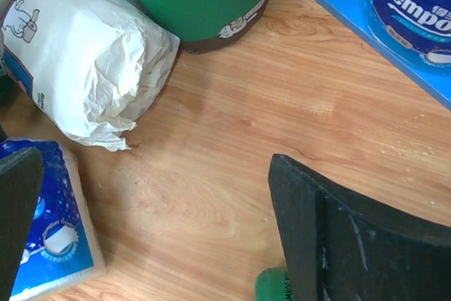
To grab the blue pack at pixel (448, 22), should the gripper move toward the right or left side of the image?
Right

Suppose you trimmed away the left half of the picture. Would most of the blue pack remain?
Yes

